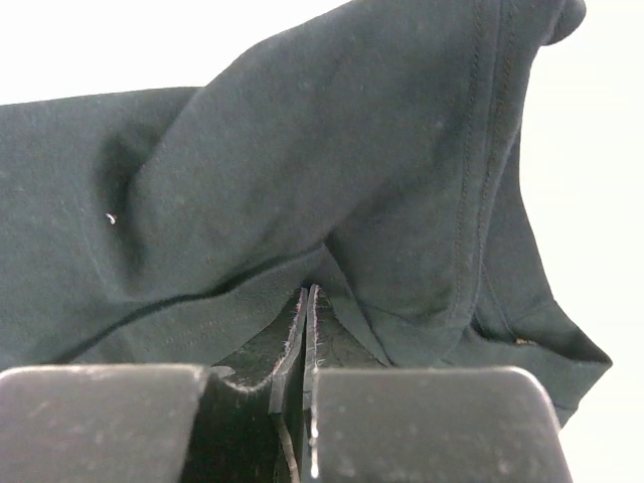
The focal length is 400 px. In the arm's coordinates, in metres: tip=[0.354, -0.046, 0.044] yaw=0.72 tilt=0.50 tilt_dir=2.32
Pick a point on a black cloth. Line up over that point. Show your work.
Black cloth: at (345, 161)
Going straight down, the gripper lands at: (310, 293)
Error right in the image ≈ 0.013 m
Error up in the image ≈ 0.048 m
Image right, in the arm's axes = (cos(yaw), sin(yaw)) = (cos(0.72), sin(0.72)) = (0.752, 0.659)
Image up, in the arm's axes = (-sin(yaw), cos(yaw)) = (-0.659, 0.752)
Move = error right * image right + error up * image up = 0.013 * (0.752, 0.659) + 0.048 * (-0.659, 0.752) = (-0.022, 0.045) m
New position = tip + move = (0.354, -0.046) + (-0.022, 0.045) = (0.332, -0.001) m
Length of the move = sqrt((-0.022)^2 + 0.045^2) = 0.050 m
Already lined up (within 0.02 m)? 0.050 >= 0.02, so no
